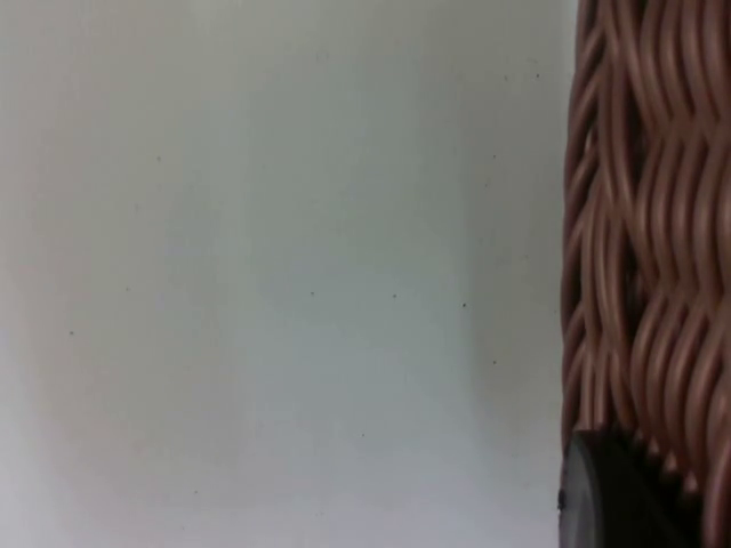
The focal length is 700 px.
far object the spot at pixel x=414, y=484 vs the spot at pixel x=57, y=121: The spot at pixel x=414, y=484
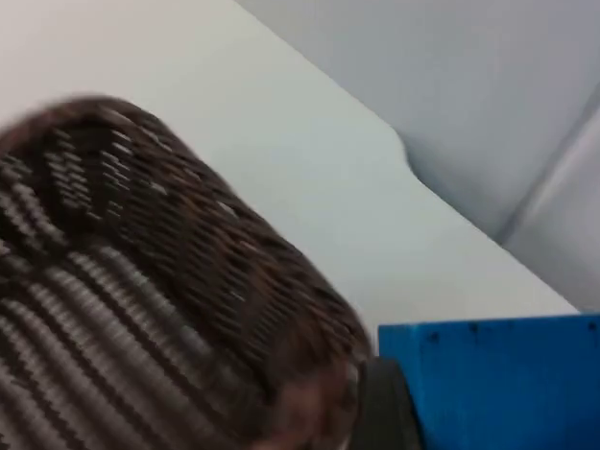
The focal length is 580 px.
far object the spot at pixel x=67, y=383 vs the spot at pixel x=414, y=105: The spot at pixel x=414, y=105
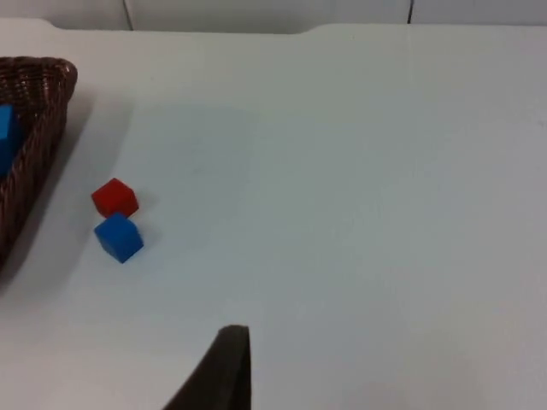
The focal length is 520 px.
far object the spot at pixel x=409, y=271 vs the spot at pixel x=311, y=115: The spot at pixel x=311, y=115
